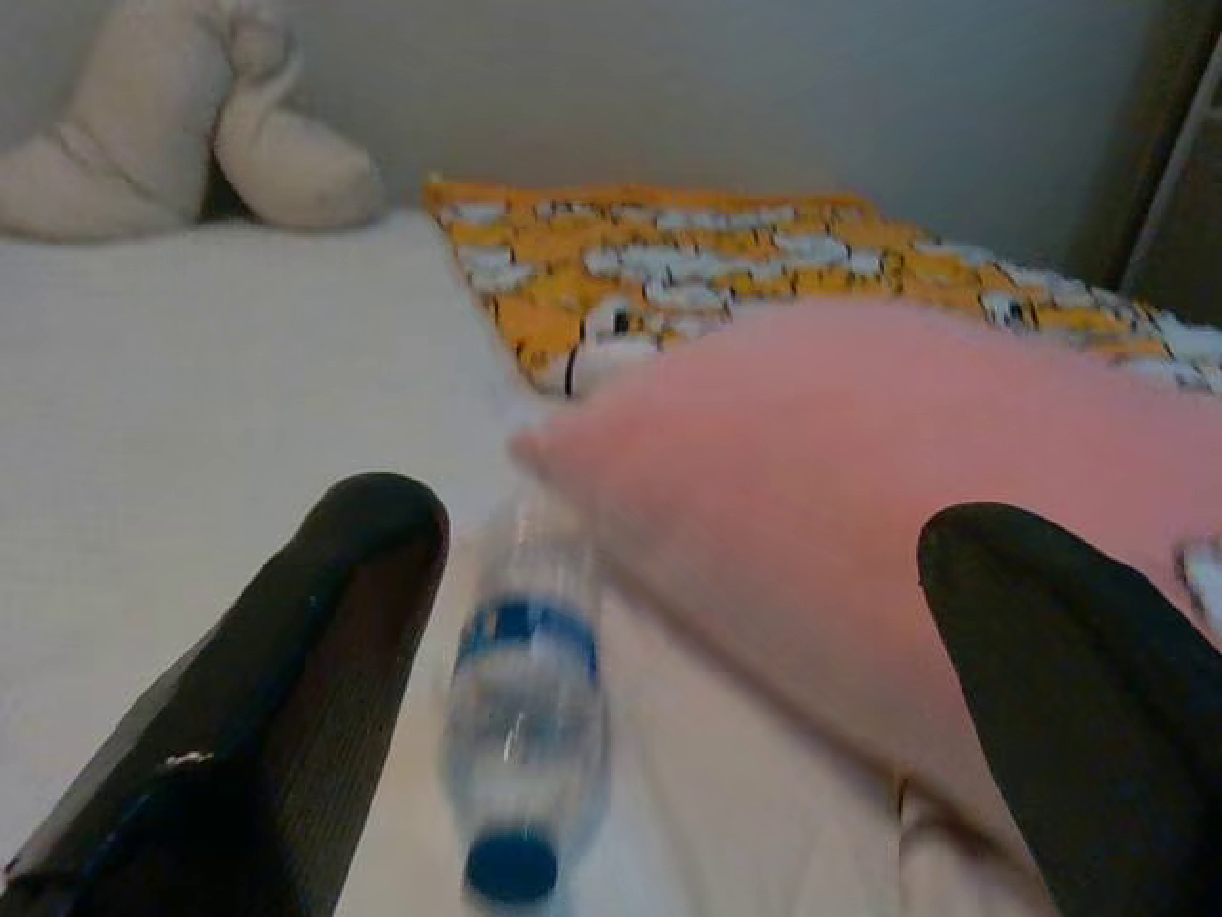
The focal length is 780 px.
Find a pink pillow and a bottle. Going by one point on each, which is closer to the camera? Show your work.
Pink pillow: pixel (766, 469), depth ~ 31.6 cm
Bottle: pixel (524, 746), depth ~ 27.9 cm
Depths: 27.9 < 31.6
Closer: bottle
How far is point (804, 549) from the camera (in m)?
0.293
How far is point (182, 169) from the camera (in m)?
0.980
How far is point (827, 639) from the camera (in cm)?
28.5
